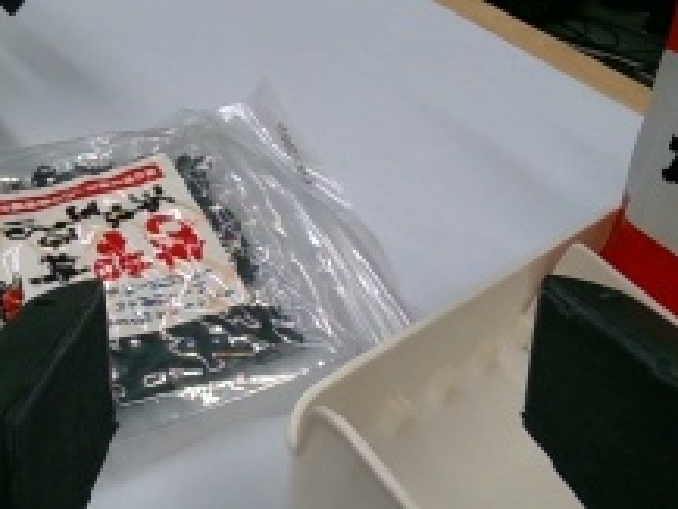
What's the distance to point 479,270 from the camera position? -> 334 mm
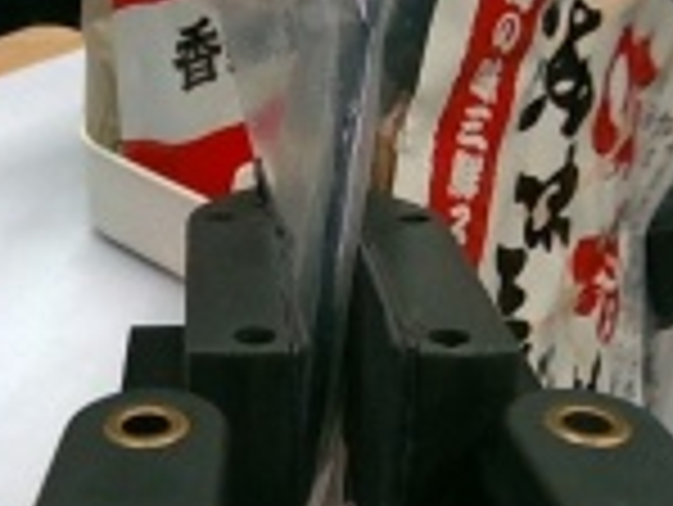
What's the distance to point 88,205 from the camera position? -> 465 mm
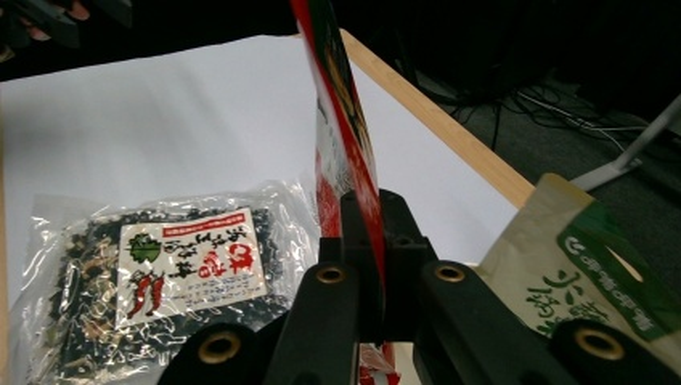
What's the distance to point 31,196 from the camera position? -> 377 mm
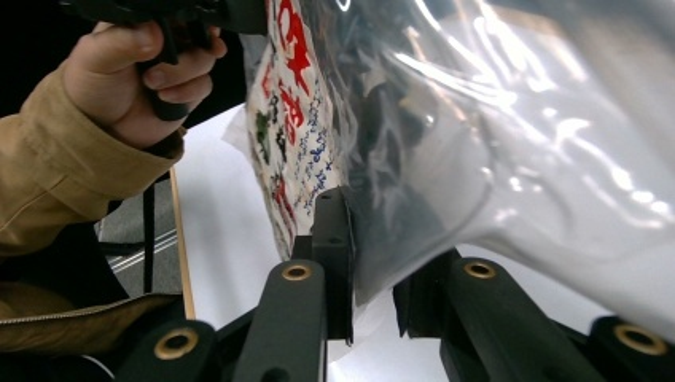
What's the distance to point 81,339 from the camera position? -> 338 mm
